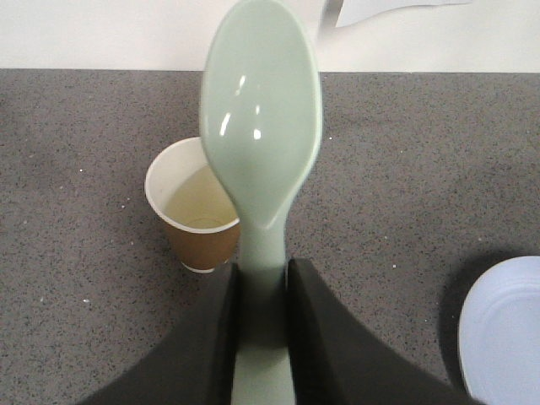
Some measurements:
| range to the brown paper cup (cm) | 44 |
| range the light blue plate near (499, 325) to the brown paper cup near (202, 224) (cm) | 31 |
